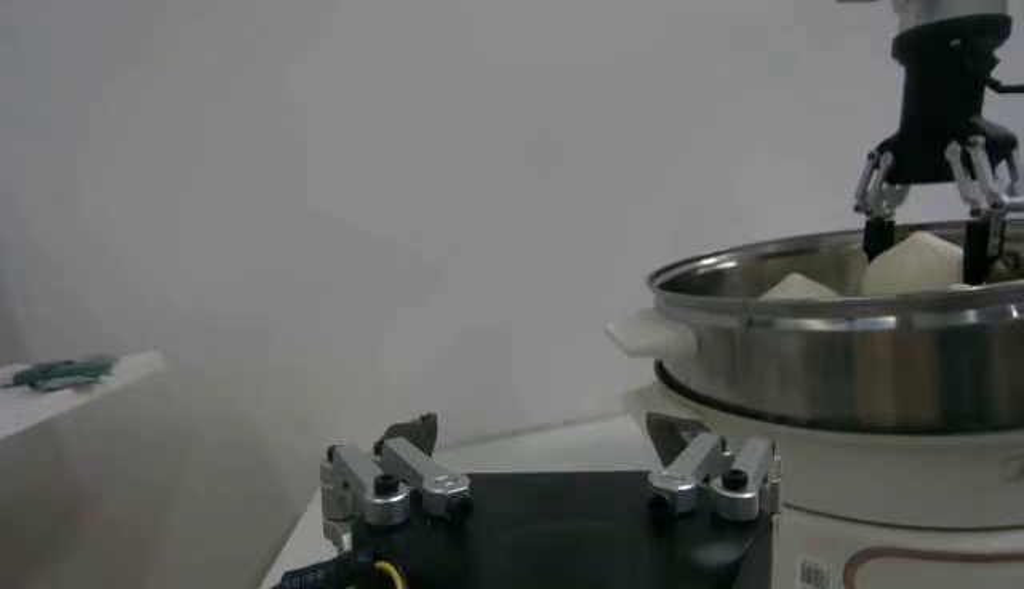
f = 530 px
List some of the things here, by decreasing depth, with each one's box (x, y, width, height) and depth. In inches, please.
1. green cloth: [11, 355, 106, 37], 18.0 in
2. metal steamer pot: [606, 230, 418, 204], 10.1 in

